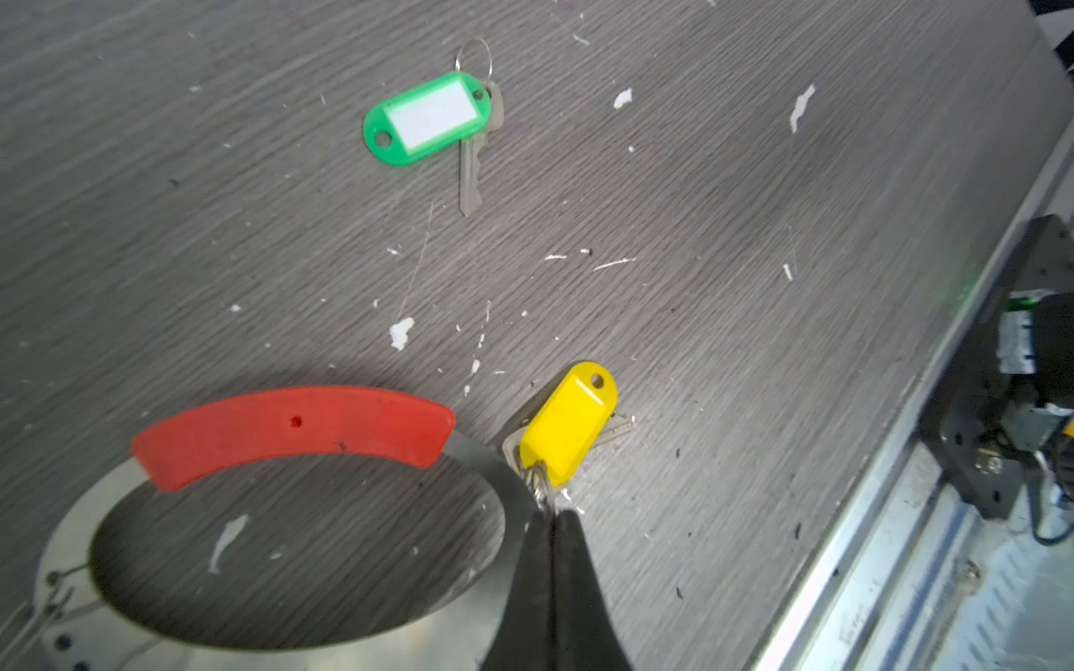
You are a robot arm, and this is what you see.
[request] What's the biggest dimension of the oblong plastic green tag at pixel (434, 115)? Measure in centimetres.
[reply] About 4.9 cm.
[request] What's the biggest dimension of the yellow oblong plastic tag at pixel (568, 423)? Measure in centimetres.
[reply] About 4.1 cm.
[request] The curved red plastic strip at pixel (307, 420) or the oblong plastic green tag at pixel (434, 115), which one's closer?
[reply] The curved red plastic strip.
